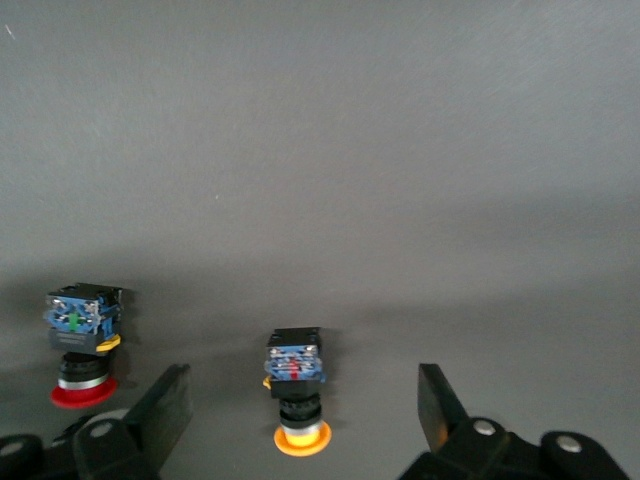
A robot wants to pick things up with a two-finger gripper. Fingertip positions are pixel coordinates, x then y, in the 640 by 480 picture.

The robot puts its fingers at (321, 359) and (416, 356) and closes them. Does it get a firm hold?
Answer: No

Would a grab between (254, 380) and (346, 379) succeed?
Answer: Yes

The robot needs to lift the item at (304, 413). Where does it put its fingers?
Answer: [[261, 382], [340, 379]]

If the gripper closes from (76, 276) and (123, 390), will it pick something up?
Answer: Yes

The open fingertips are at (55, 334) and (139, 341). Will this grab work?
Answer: Yes

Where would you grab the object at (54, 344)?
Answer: [[36, 323], [155, 351]]

